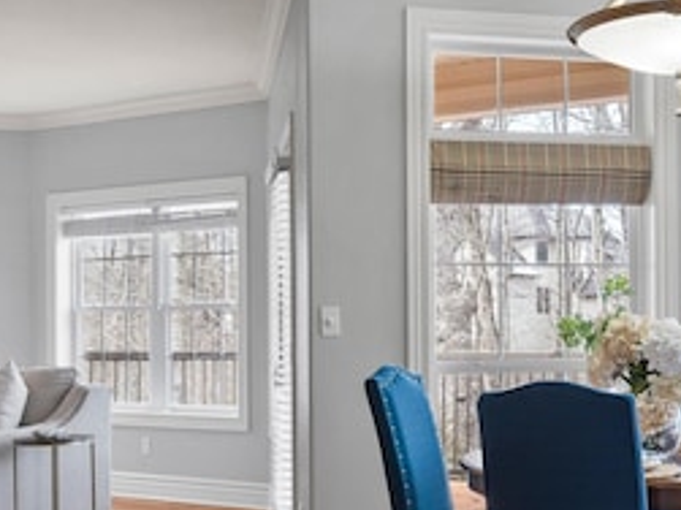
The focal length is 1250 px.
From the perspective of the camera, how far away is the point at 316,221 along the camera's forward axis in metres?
4.68

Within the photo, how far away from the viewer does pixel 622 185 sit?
15.9ft

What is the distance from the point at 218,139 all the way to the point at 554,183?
3541 millimetres

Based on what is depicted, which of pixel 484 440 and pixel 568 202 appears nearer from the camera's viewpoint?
pixel 484 440

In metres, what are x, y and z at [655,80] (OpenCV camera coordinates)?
(1.25, -0.70, 4.87)

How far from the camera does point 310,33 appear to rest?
15.5 feet

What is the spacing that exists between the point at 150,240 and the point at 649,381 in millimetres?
5470

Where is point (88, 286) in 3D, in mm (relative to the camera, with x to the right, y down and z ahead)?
(-1662, 215, 8605)

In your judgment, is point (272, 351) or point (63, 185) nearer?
point (272, 351)

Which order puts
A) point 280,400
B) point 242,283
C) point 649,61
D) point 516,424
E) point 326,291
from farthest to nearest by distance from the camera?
point 242,283 → point 280,400 → point 326,291 → point 649,61 → point 516,424

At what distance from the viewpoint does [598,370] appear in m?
3.31

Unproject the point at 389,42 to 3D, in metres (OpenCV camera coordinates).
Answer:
(0.19, -0.80, 4.75)

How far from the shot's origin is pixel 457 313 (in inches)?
195

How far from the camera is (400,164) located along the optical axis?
473 cm

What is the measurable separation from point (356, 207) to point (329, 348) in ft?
1.76

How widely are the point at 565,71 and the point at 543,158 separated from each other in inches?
15.9

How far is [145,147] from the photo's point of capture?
8329 mm

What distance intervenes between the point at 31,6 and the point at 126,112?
2375 mm

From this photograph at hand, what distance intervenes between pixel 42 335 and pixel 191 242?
1.36 meters

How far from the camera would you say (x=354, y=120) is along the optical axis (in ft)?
15.5

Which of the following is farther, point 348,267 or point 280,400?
point 280,400

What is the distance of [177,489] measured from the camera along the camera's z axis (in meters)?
8.04

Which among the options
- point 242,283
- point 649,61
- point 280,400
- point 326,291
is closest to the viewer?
point 649,61
